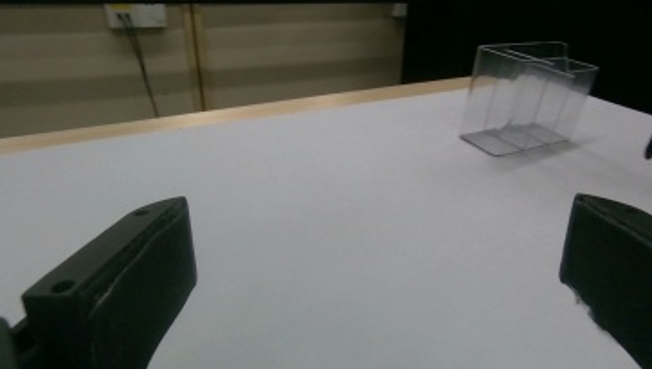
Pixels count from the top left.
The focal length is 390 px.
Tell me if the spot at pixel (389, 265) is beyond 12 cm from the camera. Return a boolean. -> True
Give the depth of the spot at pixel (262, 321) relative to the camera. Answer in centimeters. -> 21.4 cm.
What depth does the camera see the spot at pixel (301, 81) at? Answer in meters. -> 1.704 m.
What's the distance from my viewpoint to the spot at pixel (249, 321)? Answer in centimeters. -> 21.3 cm.
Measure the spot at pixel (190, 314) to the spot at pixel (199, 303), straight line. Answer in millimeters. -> 8 mm.
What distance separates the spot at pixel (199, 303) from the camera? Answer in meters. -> 0.223 m.
